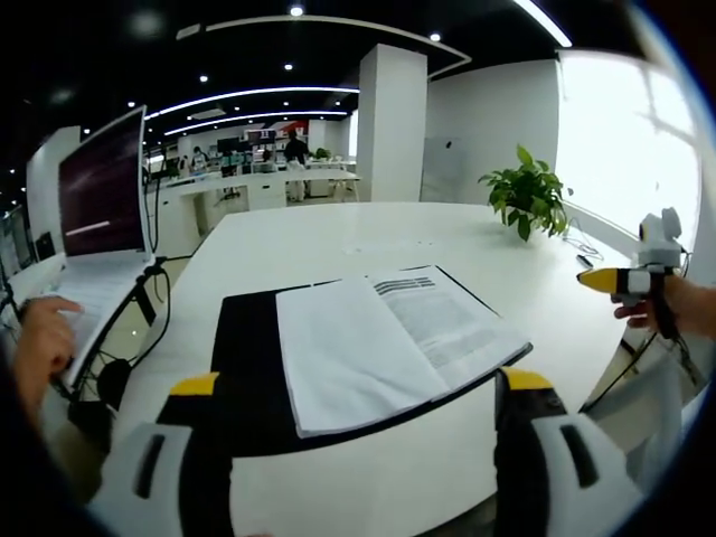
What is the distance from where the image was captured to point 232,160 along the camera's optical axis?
14.418 ft

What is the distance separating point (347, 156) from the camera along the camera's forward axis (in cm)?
626.5

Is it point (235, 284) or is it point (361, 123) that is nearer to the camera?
point (235, 284)

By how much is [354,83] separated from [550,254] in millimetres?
5261

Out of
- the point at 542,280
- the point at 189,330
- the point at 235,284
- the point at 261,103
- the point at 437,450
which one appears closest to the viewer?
the point at 437,450

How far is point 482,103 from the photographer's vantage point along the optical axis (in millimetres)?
2299

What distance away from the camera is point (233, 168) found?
4.481 metres

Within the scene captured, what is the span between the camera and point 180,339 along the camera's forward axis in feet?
0.995

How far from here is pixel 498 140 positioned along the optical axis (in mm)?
2233

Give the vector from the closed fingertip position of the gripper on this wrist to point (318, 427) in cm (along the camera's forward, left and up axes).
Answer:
(9.8, 5.0, -11.6)

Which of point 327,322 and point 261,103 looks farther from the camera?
point 261,103

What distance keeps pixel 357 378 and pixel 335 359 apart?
0.045m

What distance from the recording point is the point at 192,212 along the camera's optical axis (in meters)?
2.201

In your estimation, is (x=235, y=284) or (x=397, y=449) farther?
(x=235, y=284)

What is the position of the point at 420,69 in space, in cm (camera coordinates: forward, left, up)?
(221.1, -78.5, 262.7)

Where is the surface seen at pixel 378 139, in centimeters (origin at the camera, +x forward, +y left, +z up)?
(258.3, -22.2, 159.0)

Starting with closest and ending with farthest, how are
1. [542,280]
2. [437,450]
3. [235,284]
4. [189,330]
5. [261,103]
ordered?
[437,450] → [189,330] → [235,284] → [542,280] → [261,103]

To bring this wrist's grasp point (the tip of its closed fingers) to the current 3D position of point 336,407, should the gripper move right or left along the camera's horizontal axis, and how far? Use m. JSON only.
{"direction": "left", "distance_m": 0.032}

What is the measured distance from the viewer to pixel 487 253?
669 millimetres

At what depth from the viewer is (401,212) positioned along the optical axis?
1.046 meters

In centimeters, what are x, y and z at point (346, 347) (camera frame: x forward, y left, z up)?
(32.6, 2.1, -11.3)

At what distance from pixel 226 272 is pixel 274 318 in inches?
9.16

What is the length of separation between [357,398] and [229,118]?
22.856ft

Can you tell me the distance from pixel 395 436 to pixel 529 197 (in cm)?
89.5

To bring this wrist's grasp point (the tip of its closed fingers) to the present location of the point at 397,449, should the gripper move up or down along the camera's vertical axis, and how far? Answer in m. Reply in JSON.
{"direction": "down", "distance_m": 0.134}

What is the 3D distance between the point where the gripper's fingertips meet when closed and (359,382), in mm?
178

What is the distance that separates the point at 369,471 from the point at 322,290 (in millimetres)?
338
